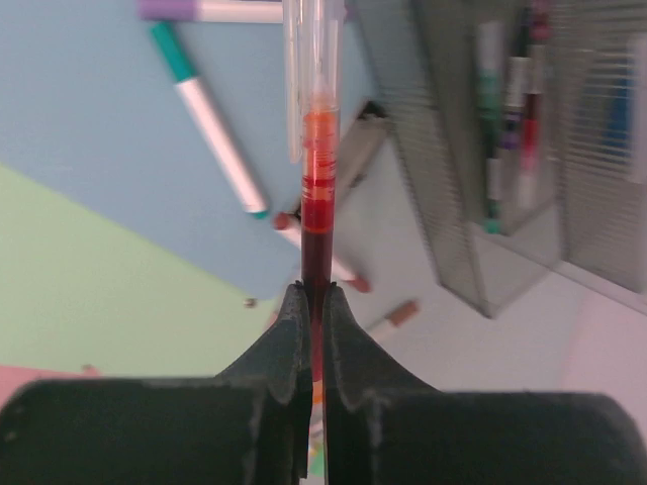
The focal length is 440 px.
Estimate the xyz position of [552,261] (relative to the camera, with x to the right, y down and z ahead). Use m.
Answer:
(0.159, 0.013, 0.302)

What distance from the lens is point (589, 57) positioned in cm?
20.5

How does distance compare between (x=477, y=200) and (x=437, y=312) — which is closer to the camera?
(x=477, y=200)

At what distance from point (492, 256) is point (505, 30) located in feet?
0.514

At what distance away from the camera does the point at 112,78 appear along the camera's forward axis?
0.746ft

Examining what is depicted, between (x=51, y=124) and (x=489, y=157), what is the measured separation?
262 mm

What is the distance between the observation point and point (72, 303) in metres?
0.256

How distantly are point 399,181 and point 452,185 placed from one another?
4.47 inches

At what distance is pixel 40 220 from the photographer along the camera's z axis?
0.234 metres

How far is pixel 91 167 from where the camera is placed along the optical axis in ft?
0.775

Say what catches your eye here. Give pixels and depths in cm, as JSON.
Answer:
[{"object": "red pen", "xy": [318, 172], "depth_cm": 12.4}]

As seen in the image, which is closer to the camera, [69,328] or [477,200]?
[69,328]

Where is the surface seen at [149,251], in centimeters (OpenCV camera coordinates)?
(-10.7, 0.5, 26.6)

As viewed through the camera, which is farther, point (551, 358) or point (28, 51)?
point (551, 358)

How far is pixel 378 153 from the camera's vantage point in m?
0.326

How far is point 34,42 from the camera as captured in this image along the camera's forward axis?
0.683ft

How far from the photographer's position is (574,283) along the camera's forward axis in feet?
1.709

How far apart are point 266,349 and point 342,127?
232mm
